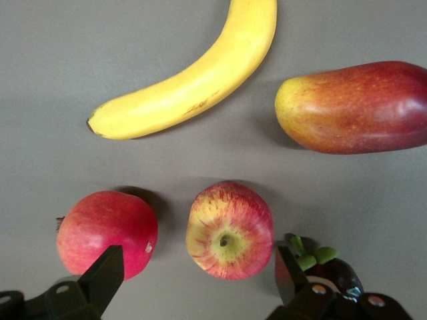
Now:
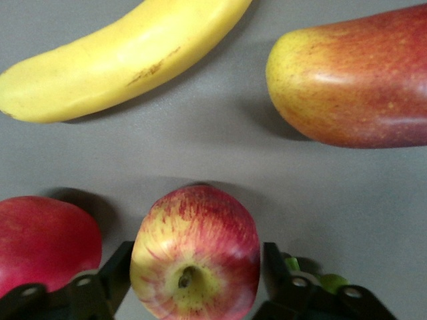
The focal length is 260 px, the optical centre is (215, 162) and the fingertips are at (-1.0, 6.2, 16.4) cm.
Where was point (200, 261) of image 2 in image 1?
[234, 228]
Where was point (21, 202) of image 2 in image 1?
[106, 194]
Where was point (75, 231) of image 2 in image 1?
[144, 214]
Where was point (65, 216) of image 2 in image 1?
[136, 204]
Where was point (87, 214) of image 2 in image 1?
[147, 204]
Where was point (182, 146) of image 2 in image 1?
[215, 154]
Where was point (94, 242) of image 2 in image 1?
[154, 223]
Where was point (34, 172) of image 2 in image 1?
[106, 175]
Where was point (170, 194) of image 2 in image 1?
[208, 188]
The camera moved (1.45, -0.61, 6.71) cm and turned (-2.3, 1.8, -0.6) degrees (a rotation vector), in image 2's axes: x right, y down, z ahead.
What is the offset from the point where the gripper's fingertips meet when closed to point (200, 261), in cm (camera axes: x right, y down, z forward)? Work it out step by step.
Same point in image 1: (234, 228)
Lens distortion: small
With the camera's turn undone = (234, 228) rotated by (2.3, -1.8, 0.6) degrees = (225, 217)
Shift in y = 217 - 261 = -44 px
Pixels from centre = 217 - 162 = 55 px
Depth = (focal length * move down - pixels from centre * move ahead) / shift = (260 * (-0.61) - 55 * 6.71) / (-44) = (-158.6 - 369.05) / (-44) = -527.65 / (-44) = 12.0 cm
Right of the camera = (x - centre x) * depth / focal length = (200 - 215) * 12.0 / 260 = -0.7 cm
Down from the camera = (y - centre y) * depth / focal length = (261 - 162) * 12.0 / 260 = 4.6 cm
Offset = (right, down, depth) - fingertips = (-0.7, 4.6, 12.0) - (-1.0, 6.2, 16.4) = (0.3, -1.6, -4.4) cm
If I closed now, would that point be between the fingertips? no
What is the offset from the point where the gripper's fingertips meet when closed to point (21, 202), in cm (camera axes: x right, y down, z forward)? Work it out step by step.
Same point in image 1: (106, 194)
Lens distortion: small
With the camera's turn undone = (106, 194) rotated by (2.3, -1.8, 0.6) degrees = (96, 183)
Shift in x = 96 - 21 = 75 px
Pixels from centre = 96 - 215 = -119 px
Depth = (focal length * move right - pixels from centre * move ahead) / shift = (260 * 1.45 - (-119) * 6.71) / 75 = (377 - (-798.49)) / 75 = 1175.49 / 75 = 15.7 cm
Right of the camera ≈ -11.9 cm
Down from the camera ≈ 2.4 cm
Offset = (right, down, depth) - fingertips = (-11.9, 2.4, 15.7) - (-1.0, 6.2, 16.4) = (-10.9, -3.8, -0.7) cm
If I closed now, would that point be between the fingertips? no
